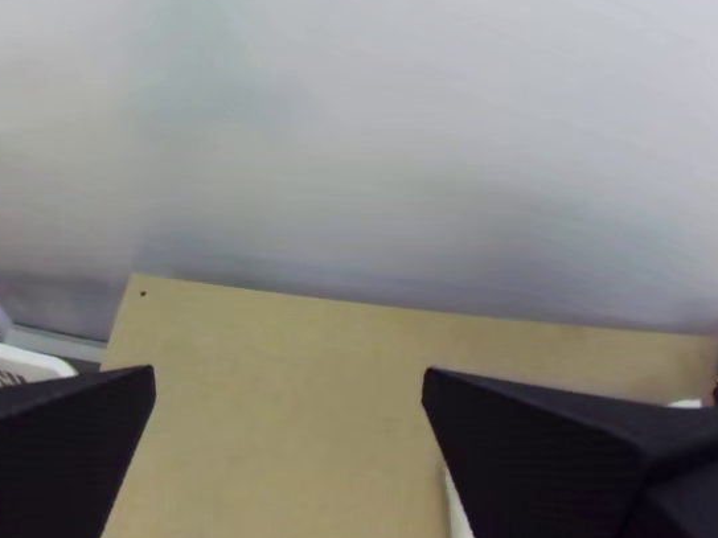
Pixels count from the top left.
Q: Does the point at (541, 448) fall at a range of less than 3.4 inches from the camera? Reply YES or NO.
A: YES
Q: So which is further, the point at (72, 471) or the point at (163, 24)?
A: Farther: the point at (163, 24)
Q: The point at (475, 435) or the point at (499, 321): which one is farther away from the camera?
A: The point at (499, 321) lies farther out.
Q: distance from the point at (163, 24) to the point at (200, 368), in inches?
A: That's roughly 14.0 inches.
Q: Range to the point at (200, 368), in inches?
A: 18.5 inches.
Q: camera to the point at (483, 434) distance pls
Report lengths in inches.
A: I'd say 3.3 inches.
